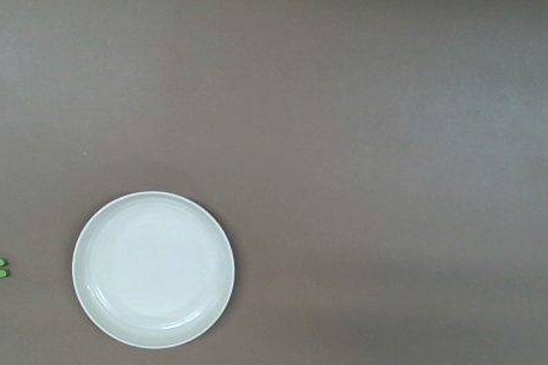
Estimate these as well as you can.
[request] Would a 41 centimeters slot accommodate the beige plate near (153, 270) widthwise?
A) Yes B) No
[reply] A
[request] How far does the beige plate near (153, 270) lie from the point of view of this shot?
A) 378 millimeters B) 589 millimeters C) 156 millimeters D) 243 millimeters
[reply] B
